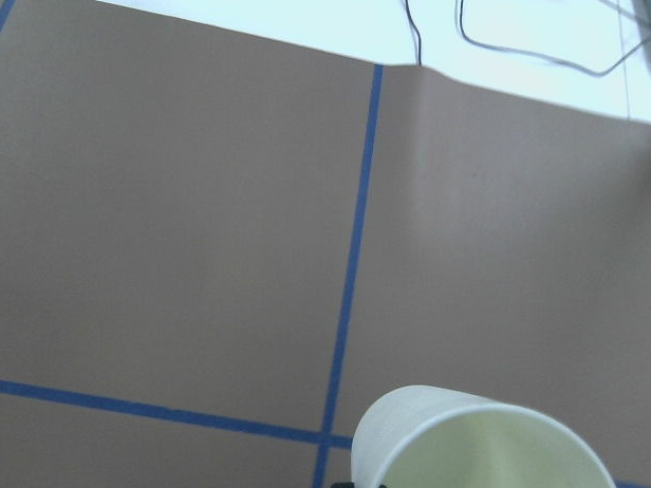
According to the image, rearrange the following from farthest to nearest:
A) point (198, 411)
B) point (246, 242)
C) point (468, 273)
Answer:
point (468, 273) > point (246, 242) > point (198, 411)

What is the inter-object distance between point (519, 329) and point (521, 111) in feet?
0.880

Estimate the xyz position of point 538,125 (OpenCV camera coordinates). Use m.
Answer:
(0.257, -0.143, 0.594)

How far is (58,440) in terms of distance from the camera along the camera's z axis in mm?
390

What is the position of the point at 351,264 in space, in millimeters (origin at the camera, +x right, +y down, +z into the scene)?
(26, 21, 490)

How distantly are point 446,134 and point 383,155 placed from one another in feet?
0.277

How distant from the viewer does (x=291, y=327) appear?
0.457 meters

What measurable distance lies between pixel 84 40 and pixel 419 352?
0.473 meters

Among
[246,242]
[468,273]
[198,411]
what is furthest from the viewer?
[468,273]

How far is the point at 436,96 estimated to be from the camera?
57.8 centimetres

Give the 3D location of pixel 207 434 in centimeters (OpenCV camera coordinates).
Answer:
(-9.9, 16.1, 41.3)

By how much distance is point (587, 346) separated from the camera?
50.7 cm

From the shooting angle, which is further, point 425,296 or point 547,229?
point 547,229

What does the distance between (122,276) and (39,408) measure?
125mm

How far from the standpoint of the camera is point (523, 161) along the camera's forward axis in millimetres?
572

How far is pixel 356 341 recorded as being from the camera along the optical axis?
1.523 feet

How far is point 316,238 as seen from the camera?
0.493m

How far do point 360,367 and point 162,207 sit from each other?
0.243 m

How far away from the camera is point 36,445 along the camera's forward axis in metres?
0.386

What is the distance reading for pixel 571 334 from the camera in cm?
50.9

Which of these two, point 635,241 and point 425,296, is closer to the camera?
point 425,296

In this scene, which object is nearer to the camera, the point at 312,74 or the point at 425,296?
the point at 425,296

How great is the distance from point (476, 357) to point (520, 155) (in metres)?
0.247
